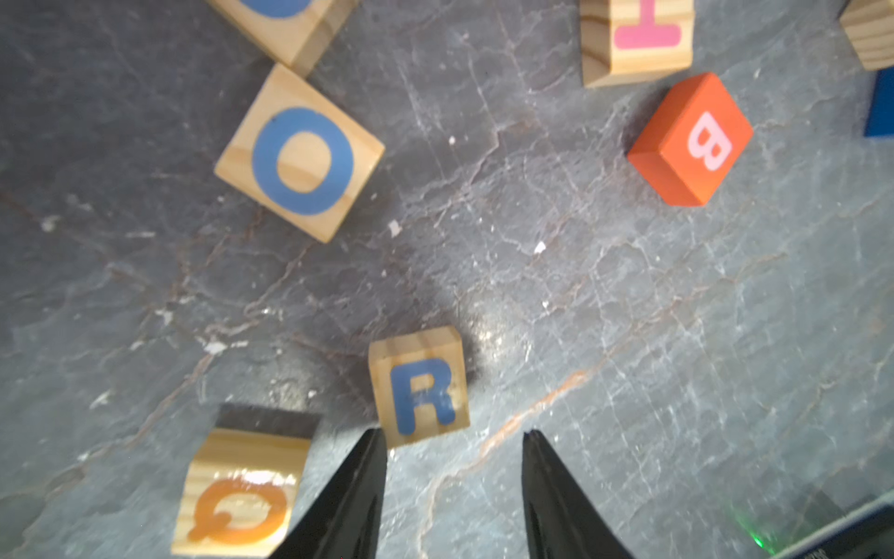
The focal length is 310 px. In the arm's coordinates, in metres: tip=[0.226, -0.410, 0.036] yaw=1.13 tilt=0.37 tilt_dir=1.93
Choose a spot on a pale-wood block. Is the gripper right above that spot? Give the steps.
Pale-wood block: pixel (417, 365)
Spot straight below the gripper: (447, 437)
Error right in the picture ≈ -0.008 m
Error up in the picture ≈ 0.023 m
Picture right, in the arm's axes = (cos(yaw), sin(yaw)) = (cos(1.13), sin(1.13)) = (0.427, 0.904)
Picture up, in the arm's axes = (-sin(yaw), cos(yaw)) = (-0.904, 0.427)
Move = error right · picture right + error up · picture up = -0.008 · (0.427, 0.904) + 0.023 · (-0.904, 0.427) = (-0.024, 0.003) m
New position = tip + move = (0.226, -0.410) + (-0.024, 0.003) = (0.202, -0.407) m
Length of the move = √((-0.024)² + 0.003²) = 0.024 m
Lined up (within 0.02 m)? 0.024 ≥ 0.02, so no
